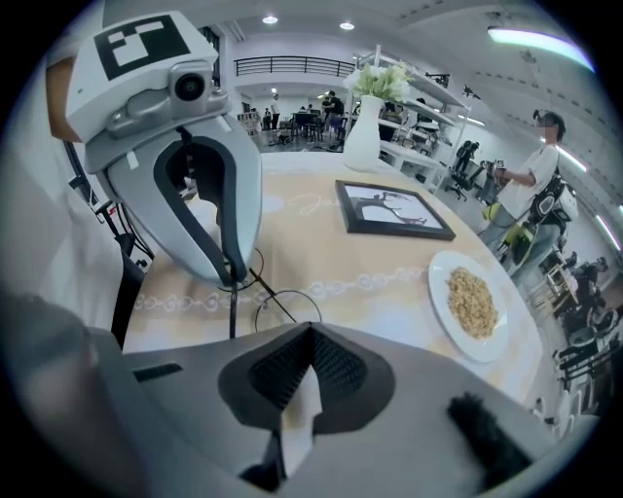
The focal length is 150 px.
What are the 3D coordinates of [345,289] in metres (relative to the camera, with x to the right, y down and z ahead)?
(0.030, 0.039, 0.139)

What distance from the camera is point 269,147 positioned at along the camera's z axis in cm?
259.8

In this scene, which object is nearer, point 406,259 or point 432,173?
point 406,259

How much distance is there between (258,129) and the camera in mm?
3209

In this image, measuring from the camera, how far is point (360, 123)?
0.313 m

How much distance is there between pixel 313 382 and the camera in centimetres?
9.1

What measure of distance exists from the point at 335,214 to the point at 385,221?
0.078 meters

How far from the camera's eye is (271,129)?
324.5 cm

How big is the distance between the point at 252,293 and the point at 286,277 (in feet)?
0.120

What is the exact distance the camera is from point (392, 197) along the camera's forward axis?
0.870 ft

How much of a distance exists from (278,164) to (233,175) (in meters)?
0.368

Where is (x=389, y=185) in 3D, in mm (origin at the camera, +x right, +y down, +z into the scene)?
(194, -167, 337)

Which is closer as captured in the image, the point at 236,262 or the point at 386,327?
the point at 236,262

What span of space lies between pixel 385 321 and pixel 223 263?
0.136 m

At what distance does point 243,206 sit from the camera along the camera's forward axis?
0.080 m

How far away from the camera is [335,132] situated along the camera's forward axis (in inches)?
115.15

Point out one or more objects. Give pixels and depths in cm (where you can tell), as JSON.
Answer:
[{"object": "tabletop", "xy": [322, 248], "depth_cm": 17.3}, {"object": "wire-framed glasses", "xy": [284, 311]}]

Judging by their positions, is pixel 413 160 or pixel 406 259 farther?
pixel 413 160
